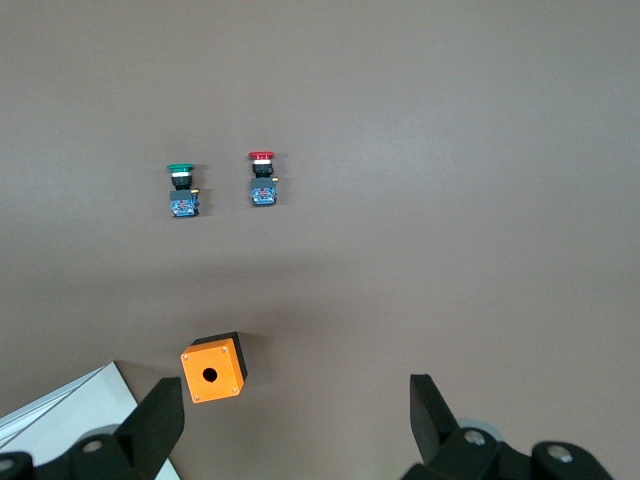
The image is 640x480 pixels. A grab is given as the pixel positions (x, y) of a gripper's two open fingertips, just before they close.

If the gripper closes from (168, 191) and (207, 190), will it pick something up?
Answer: Yes

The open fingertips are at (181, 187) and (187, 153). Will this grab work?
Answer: No

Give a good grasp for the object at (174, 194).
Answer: [[167, 190], [208, 191]]

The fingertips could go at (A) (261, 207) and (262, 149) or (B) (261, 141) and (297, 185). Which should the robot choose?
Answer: A

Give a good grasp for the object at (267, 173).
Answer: [[246, 179], [285, 178]]

